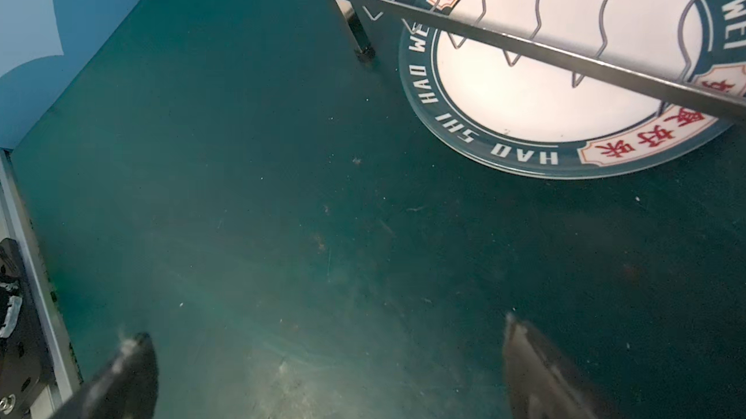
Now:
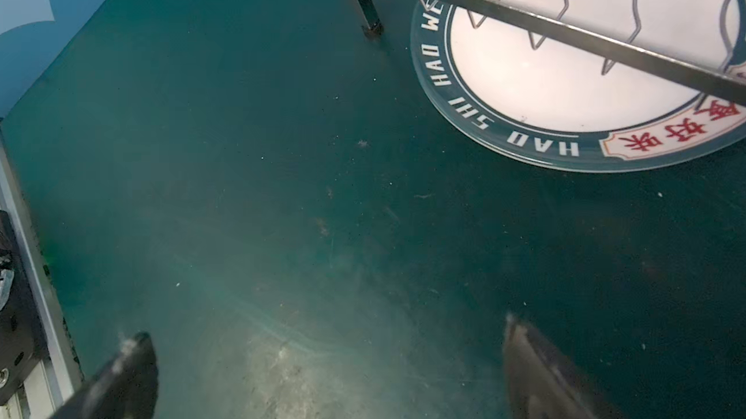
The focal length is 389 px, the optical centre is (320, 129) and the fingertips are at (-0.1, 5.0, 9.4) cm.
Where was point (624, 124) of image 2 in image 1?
[600, 133]
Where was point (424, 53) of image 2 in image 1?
[412, 73]
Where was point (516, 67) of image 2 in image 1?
[496, 83]
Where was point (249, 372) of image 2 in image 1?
[250, 388]
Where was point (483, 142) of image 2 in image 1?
[469, 154]
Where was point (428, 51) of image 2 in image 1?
[416, 71]
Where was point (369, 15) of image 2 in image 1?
[360, 40]
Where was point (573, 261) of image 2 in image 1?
[557, 266]
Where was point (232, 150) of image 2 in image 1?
[233, 172]
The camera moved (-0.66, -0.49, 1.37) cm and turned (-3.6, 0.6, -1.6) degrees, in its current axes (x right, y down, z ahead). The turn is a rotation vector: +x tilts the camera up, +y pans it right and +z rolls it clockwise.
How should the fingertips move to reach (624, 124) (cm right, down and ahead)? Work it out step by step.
Same point in image 1: (600, 133)
Lens distortion: small
With the camera's turn undone = (600, 133) rotated by (3.6, -0.6, 1.6) degrees = (594, 116)
Shift in x = 594 - 624 = -30 px
Pixels from centre = 594 - 320 = 274 px
Depth = (focal length * move right - pixels from centre * move ahead) / shift = (389 * (-0.66) - 274 * 1.37) / (-30) = (-256.74 - 375.38) / (-30) = -632.12 / (-30) = 21.1 cm
Right of the camera = (x - centre x) * depth / focal length = (624 - 320) * 21.1 / 389 = 16.5 cm
Down from the camera = (y - centre y) * depth / focal length = (124 - 129) * 21.1 / 389 = -0.3 cm
Offset = (right, down, depth) - fingertips = (16.5, -0.3, 21.1) - (-0.1, 5.0, 9.4) = (16.6, -5.3, 11.7) cm
Between the fingers? no
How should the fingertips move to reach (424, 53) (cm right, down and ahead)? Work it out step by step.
Same point in image 1: (412, 73)
Lens distortion: small, but non-square pixels can throw off triangulation
Depth by eye ~ 26.9 cm
Right of the camera ~ 7.2 cm
Down from the camera ~ -4.9 cm
Offset = (right, down, depth) - fingertips = (7.2, -4.9, 26.9) - (-0.1, 5.0, 9.4) = (7.3, -9.9, 17.5) cm
Between the fingers? no
